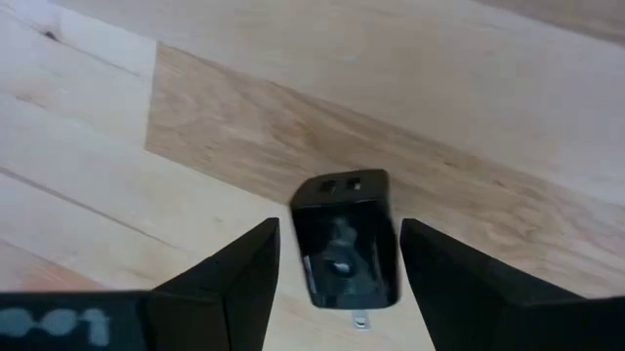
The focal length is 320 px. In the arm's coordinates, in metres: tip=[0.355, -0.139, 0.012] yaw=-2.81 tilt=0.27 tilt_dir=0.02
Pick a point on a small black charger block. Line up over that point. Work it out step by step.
Small black charger block: pixel (344, 243)
Spot straight below the gripper: (344, 234)
Gap right in the picture ~ 0.003 m
Gap up in the picture ~ 0.004 m
Picture right, in the arm's axes = (cos(yaw), sin(yaw)) = (cos(-2.81), sin(-2.81)) = (-0.946, -0.326)
Picture up, in the arm's axes = (-sin(yaw), cos(yaw)) = (0.326, -0.946)
Move = gap right * picture right + gap up * picture up = 0.003 * (-0.946, -0.326) + 0.004 * (0.326, -0.946) = (-0.002, -0.005) m
Target = tip + move = (0.355, -0.139) + (-0.002, -0.005) = (0.353, -0.144) m
Length of the move = sqrt((-0.002)**2 + (-0.005)**2) = 0.005 m
Lined up before the move (within 0.02 m)? 0.005 < 0.02, so yes
